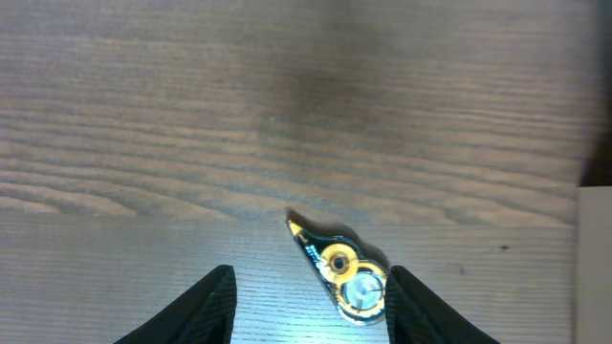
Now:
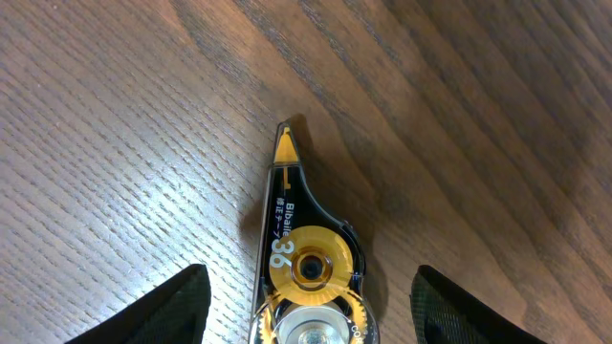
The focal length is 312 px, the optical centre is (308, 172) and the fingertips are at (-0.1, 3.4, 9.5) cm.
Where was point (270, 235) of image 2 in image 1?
[312, 263]
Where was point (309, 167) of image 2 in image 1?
[310, 227]
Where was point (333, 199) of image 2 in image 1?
[328, 232]
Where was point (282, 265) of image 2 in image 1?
[327, 271]
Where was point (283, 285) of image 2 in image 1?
[334, 279]
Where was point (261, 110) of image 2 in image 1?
[275, 221]
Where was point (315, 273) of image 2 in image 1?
[341, 264]
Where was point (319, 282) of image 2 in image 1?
[346, 266]
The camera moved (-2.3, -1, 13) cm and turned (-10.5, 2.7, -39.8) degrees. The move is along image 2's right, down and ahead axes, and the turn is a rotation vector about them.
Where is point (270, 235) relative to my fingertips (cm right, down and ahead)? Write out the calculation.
In image 1: (312, 263)
Lens distortion: small
Without the rotation = (312, 263) rotated by (10.5, -2.7, 39.8) degrees = (260, 185)
Parallax in y = 185 − 235 = -50 px
Pixels from centre = 185 − 172 = 13 px
Depth = (focal length × move down − pixels from centre × move ahead) / parallax = (312 × (-1) − 13 × 13) / (-50) = (-312 − 169) / (-50) = -481 / (-50) = 9.6 cm
Right of the camera = (x − centre x) × depth / focal length = (270 − 308) × 9.6 / 312 = -1.2 cm
Down from the camera = (y − centre y) × depth / focal length = (235 − 172) × 9.6 / 312 = 1.9 cm
From the fingertips = (right, down, depth) − fingertips = (-1.2, 1.9, 9.6) − (-0.1, 3.4, 9.5) = (-1.1, -1.5, 0.1) cm
Would closing now pinch that exact spot? maybe
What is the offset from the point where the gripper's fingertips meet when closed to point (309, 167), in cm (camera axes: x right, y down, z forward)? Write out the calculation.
In image 1: (310, 227)
Lens distortion: small
Without the rotation = (310, 227) rotated by (10.5, -2.7, 39.8) degrees = (280, 158)
Parallax in x = 280 − 309 = -29 px
Pixels from centre = 280 − 308 = -28 px
Depth = (focal length × move right − pixels from centre × move ahead) / parallax = (312 × (-2.3) − (-28) × 13) / (-29) = (-717.6 − (-364)) / (-29) = -353.6 / (-29) = 12.2 cm
Right of the camera = (x − centre x) × depth / focal length = (309 − 308) × 12.2 / 312 = 0.0 cm
Down from the camera = (y − centre y) × depth / focal length = (167 − 172) × 12.2 / 312 = -0.2 cm
From the fingertips = (right, down, depth) − fingertips = (0.0, -0.2, 12.2) − (-0.1, 3.4, 9.5) = (0.1, -3.6, 2.7) cm
Would closing now pinch that exact spot? no
